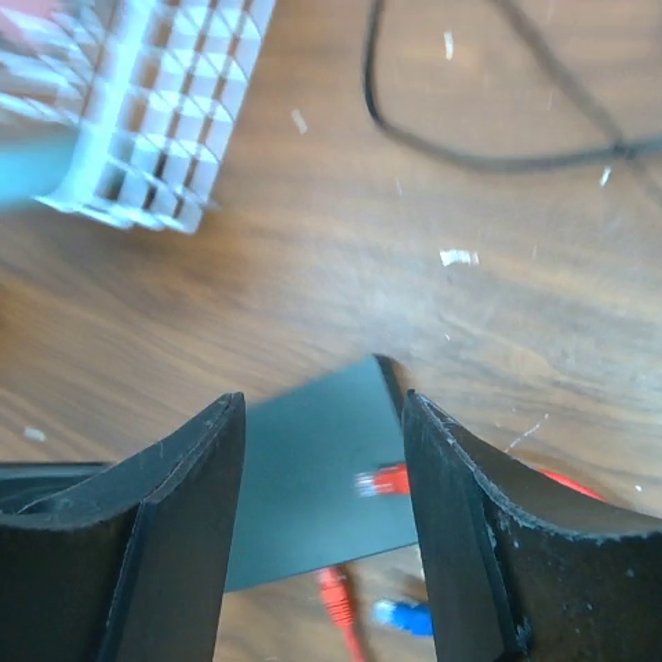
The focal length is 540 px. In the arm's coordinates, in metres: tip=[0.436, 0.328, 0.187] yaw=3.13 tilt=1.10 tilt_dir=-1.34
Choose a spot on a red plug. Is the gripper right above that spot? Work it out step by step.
Red plug: pixel (333, 579)
Where the gripper would land: (455, 418)
Gap right in the image ≈ -0.068 m
Gap up in the image ≈ -0.090 m
Image right, in the arm's axes = (cos(yaw), sin(yaw)) = (cos(3.13), sin(3.13)) = (-1.000, 0.012)
Image up, in the arm's axes = (-sin(yaw), cos(yaw)) = (-0.012, -1.000)
Move = gap right × image right + gap up × image up = -0.068 × (-1.000, 0.012) + (-0.090) × (-0.012, -1.000) = (0.069, 0.089) m
Goal = tip + move = (0.436, 0.328) + (0.069, 0.089) = (0.505, 0.417) m
Distance to move = √(0.069² + 0.089²) = 0.113 m
Lined up (within 0.02 m)? 0.113 ≥ 0.02, so no
